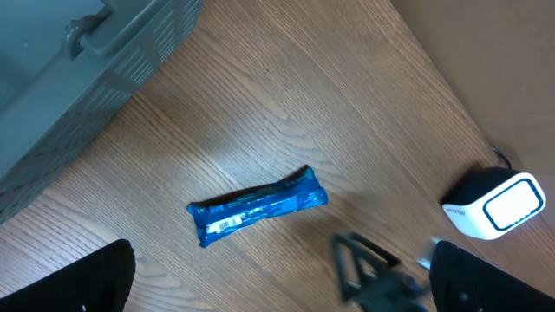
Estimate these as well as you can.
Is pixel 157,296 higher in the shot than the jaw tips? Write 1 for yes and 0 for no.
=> 0
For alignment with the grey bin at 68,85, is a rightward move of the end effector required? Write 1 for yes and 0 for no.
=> 0
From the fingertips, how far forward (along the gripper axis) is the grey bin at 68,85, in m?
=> 0.092 m
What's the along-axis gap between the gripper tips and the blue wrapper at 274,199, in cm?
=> 25.8 cm
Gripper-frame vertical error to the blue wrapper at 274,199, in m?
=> Down 0.156 m
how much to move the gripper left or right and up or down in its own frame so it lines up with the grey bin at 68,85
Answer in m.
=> Left 0.122 m; up 0.038 m
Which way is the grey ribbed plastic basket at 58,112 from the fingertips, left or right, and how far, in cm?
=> Left 12.7 cm
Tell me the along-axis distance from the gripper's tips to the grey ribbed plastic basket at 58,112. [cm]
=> 8.5 cm
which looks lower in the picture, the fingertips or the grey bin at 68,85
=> The fingertips
